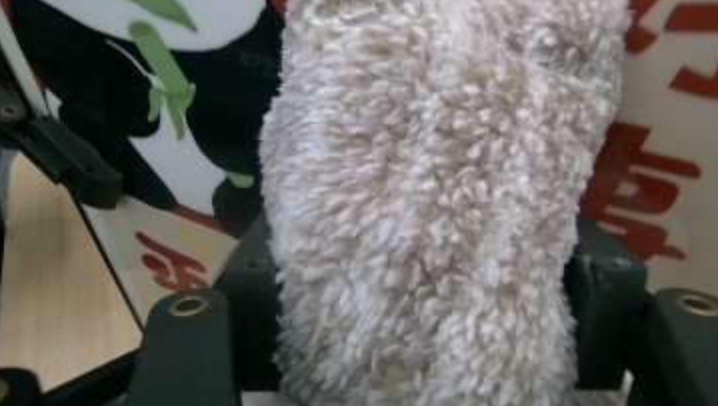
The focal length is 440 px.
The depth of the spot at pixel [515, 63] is three inches.
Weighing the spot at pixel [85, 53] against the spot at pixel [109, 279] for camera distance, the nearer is the spot at pixel [85, 53].
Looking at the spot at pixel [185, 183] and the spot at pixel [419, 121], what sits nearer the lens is the spot at pixel [419, 121].
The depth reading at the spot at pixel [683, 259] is four inches.
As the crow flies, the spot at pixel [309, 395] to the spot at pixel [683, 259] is four inches.
